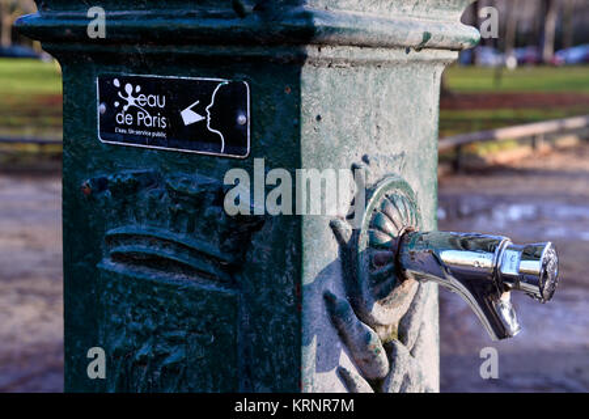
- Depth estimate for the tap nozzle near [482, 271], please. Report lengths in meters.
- The camera is 0.863 m from the tap nozzle near [482, 271].
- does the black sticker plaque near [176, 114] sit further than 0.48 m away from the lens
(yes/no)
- Yes
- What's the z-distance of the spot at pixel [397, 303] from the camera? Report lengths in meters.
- That's 0.915 m.
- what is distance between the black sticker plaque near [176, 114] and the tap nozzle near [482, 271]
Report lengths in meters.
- I'd say 0.235 m.
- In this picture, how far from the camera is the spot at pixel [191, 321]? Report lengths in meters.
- 0.897 m or so.
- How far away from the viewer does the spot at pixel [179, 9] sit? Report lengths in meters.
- It's about 0.859 m away.
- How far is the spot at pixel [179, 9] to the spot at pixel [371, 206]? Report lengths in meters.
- About 0.185 m.
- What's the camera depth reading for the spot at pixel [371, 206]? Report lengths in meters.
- 0.878 m from the camera.
